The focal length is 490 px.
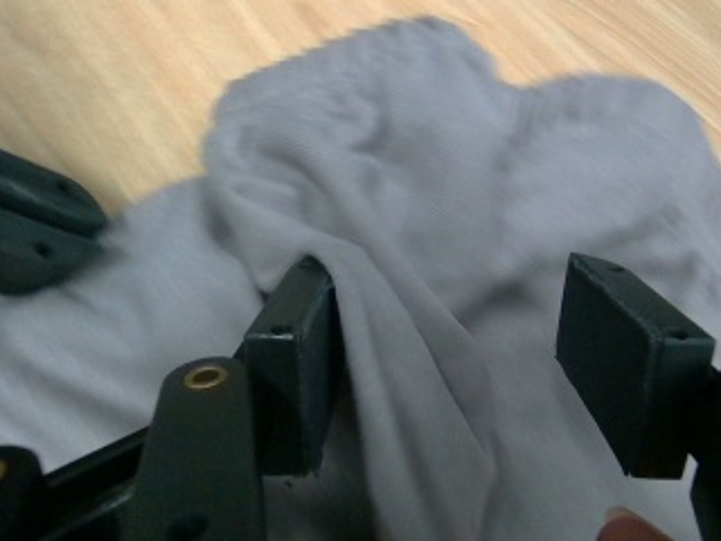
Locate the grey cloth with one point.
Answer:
(435, 204)

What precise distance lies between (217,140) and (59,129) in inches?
1.87

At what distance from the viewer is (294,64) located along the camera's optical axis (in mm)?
173

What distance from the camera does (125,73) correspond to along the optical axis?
0.16 meters

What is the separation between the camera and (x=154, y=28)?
0.574 ft

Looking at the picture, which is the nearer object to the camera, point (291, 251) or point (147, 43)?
point (291, 251)

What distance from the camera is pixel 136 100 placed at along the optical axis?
0.525 ft

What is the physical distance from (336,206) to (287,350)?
0.221 feet

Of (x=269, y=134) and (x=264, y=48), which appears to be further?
(x=264, y=48)

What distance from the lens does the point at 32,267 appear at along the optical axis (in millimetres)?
100

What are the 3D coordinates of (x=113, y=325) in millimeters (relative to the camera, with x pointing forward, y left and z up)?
(105, 50, -11)

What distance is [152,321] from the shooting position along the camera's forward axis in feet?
0.35

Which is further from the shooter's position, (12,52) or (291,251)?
(12,52)

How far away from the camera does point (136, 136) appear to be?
15.4 centimetres

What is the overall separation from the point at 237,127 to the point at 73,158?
47mm

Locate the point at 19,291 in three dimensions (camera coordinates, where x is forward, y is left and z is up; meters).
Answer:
(0.105, 0.069, -0.004)

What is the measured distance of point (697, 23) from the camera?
24.0 cm

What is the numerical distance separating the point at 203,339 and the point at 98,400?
0.071 ft
